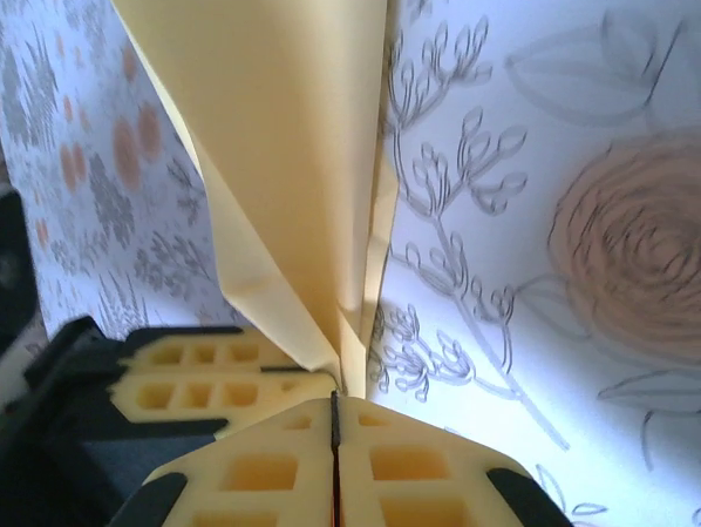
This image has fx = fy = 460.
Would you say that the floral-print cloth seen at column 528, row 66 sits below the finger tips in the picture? No.
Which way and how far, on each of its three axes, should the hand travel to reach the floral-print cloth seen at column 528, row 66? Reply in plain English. The three-part move needed to put the fingertips on the floral-print cloth seen at column 528, row 66 is 1.4 inches to the right, 2.6 inches up and 0.9 inches forward.
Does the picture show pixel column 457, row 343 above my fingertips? Yes.
